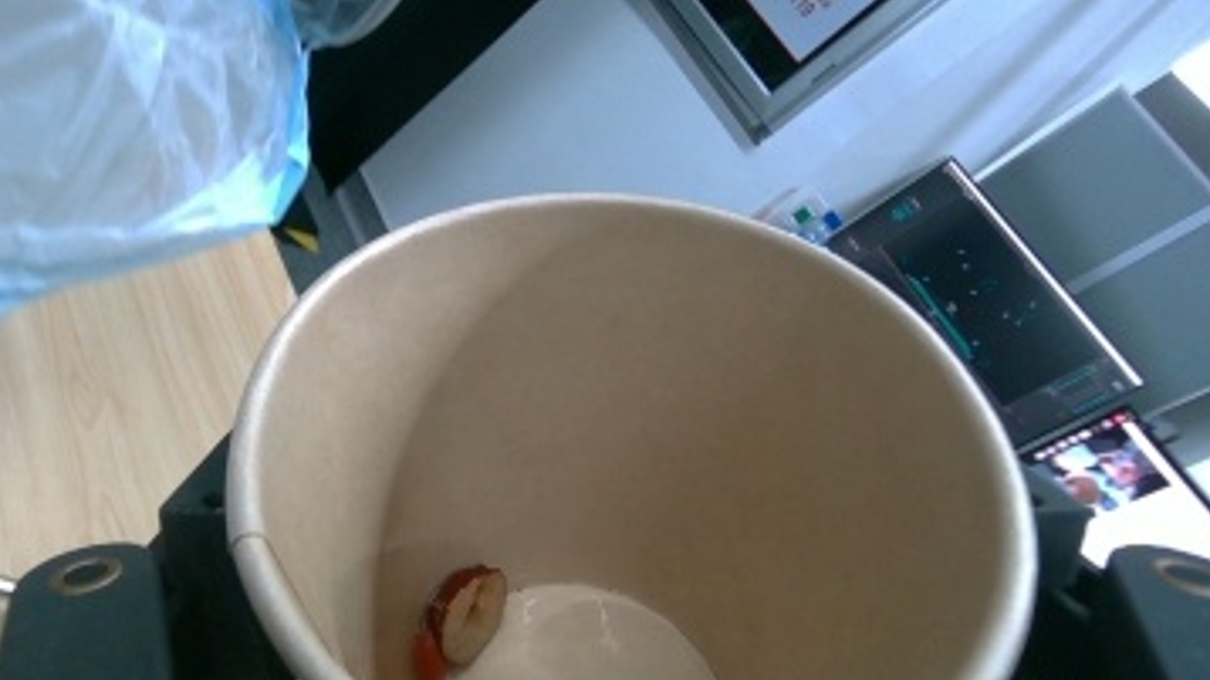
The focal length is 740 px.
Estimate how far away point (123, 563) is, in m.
0.066
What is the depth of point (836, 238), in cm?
169.9
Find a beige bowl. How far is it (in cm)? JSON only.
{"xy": [589, 390], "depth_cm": 12.2}
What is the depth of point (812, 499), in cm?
9.7
